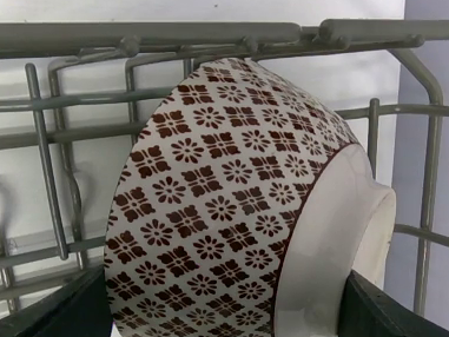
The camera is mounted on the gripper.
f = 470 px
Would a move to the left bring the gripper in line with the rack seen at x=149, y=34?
yes
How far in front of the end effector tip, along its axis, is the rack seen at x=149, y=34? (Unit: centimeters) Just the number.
0.9
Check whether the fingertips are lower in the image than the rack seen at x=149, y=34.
yes
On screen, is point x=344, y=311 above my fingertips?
no
